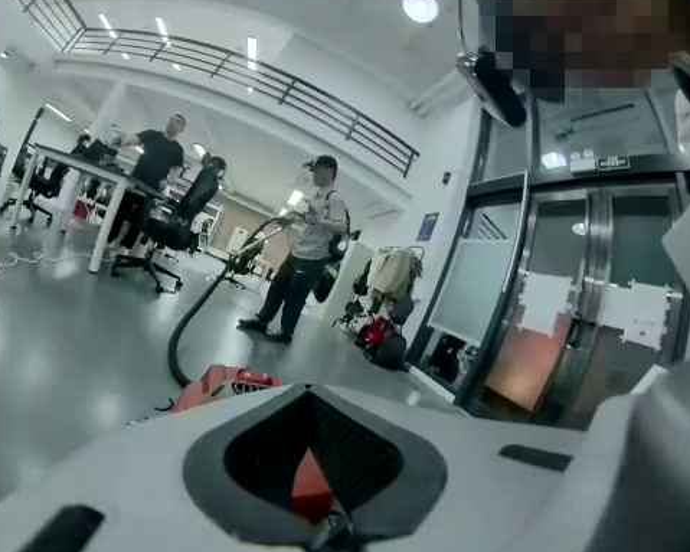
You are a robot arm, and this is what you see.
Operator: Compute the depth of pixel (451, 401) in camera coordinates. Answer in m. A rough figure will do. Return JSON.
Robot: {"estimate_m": 2.1}
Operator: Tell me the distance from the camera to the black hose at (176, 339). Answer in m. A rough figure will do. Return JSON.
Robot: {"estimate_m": 0.9}
